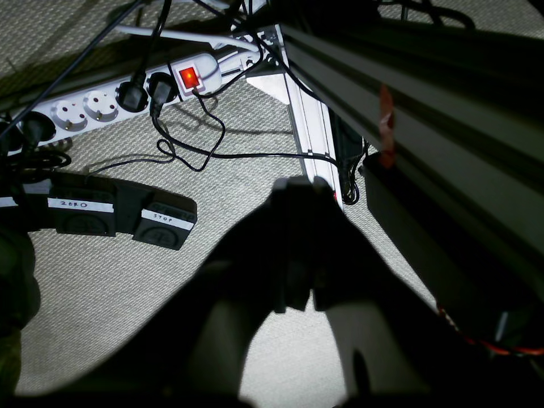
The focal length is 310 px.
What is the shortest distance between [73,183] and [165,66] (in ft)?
0.871

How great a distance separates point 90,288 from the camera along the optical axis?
0.676 meters

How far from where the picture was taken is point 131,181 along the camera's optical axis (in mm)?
564

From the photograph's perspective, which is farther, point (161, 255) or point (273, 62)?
point (161, 255)

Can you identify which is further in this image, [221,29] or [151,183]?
[151,183]

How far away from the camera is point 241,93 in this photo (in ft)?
1.683

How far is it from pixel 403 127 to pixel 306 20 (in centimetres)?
18.0

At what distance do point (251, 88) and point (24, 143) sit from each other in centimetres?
32.8

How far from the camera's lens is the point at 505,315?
105 mm

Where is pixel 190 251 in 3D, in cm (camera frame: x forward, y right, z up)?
(67.0, -17.2, -10.2)

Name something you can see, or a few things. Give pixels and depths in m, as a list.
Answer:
- white power strip (92, 104): 0.418 m
- aluminium frame leg (313, 124): 0.521 m

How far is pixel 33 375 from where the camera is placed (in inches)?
31.14

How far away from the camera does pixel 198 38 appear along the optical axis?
0.393 meters

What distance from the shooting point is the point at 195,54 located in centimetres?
39.8

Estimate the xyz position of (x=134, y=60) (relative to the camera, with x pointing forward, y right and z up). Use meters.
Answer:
(0.415, -0.178, 0.186)

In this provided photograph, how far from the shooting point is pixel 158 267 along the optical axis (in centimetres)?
67.5

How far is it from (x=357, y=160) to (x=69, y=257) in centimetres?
58.4

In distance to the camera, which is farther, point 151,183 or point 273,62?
point 151,183
